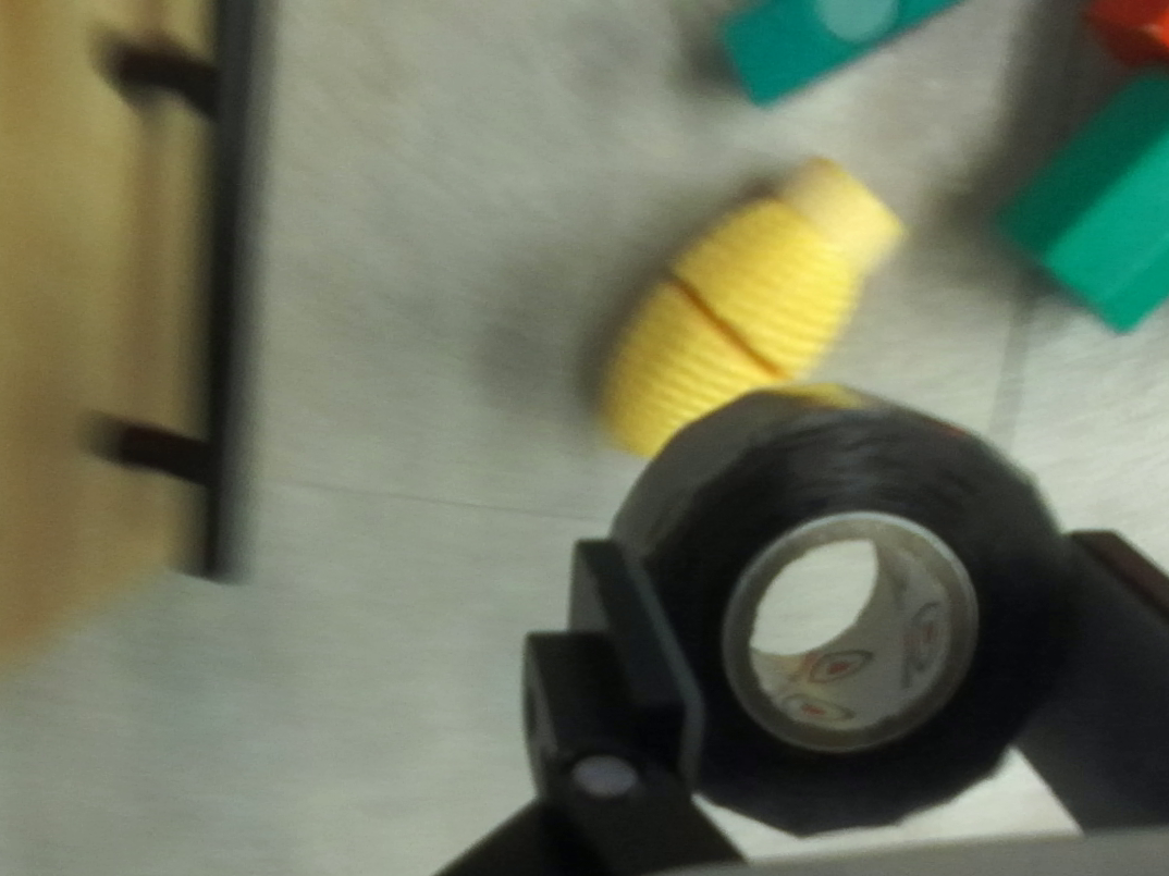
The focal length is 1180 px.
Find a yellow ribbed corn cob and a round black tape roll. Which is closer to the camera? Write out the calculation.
Yellow ribbed corn cob: at (739, 322), depth ≈ 25.5 cm
Round black tape roll: at (862, 726), depth ≈ 15.3 cm
Depths: 15.3 < 25.5
Answer: round black tape roll
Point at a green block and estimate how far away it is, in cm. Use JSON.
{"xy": [1167, 175], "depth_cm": 22.3}
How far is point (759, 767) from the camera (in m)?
0.15
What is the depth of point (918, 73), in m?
0.26
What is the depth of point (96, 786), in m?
0.41
